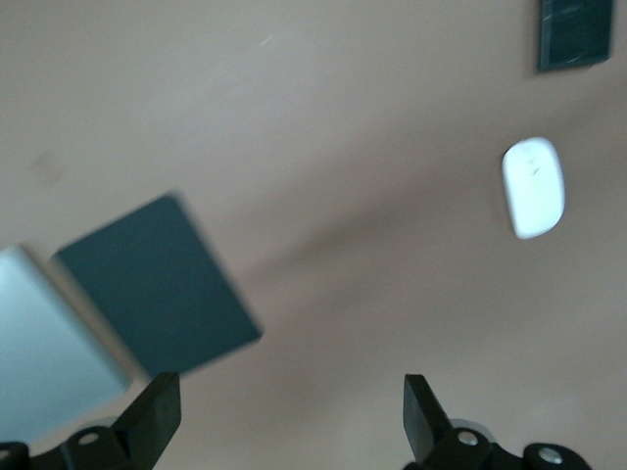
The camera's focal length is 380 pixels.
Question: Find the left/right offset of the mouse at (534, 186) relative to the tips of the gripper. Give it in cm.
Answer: 25.9 right

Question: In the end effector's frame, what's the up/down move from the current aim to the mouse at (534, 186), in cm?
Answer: 9.9 up

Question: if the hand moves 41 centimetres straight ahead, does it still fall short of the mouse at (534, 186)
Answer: no

